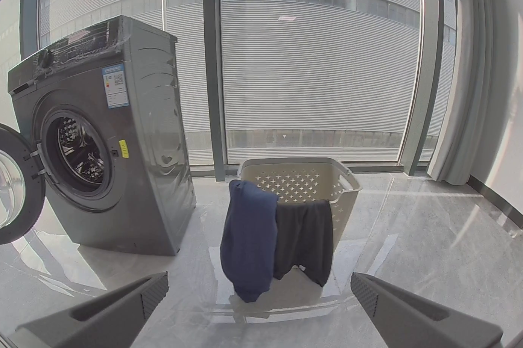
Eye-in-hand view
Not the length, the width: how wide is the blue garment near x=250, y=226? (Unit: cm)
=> 15.2 cm.
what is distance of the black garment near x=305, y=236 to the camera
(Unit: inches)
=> 21.7 in.
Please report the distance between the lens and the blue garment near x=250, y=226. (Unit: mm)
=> 508 mm.
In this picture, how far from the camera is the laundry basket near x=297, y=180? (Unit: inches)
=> 30.8 in.
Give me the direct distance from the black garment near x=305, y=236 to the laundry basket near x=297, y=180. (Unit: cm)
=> 28.3 cm.
